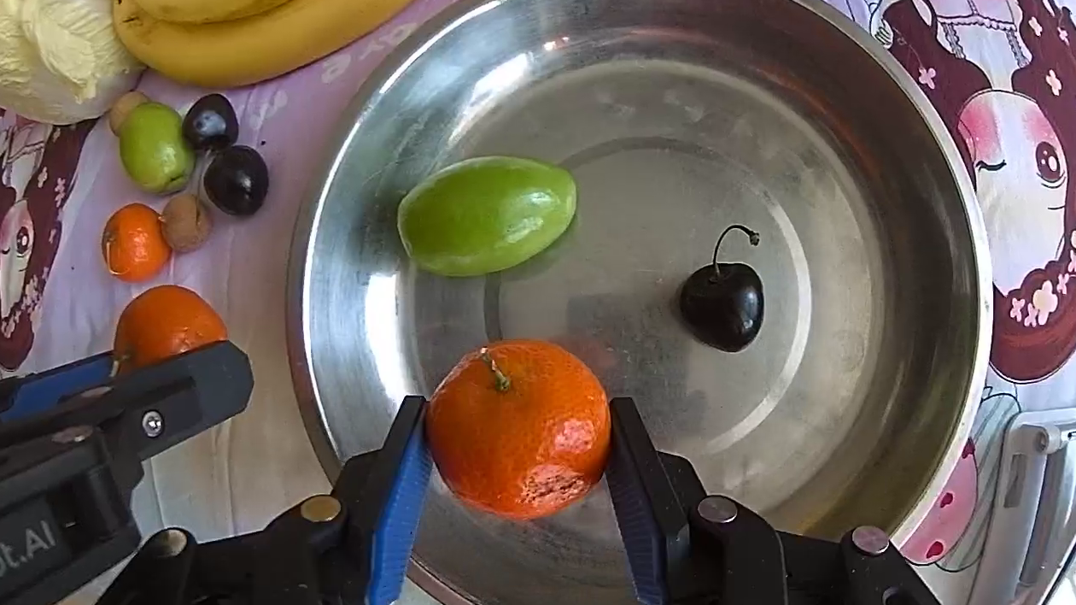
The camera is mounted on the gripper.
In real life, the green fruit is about 5.9 cm long.
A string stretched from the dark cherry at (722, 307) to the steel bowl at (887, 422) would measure 8.0 cm.
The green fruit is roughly 3.7 cm across.
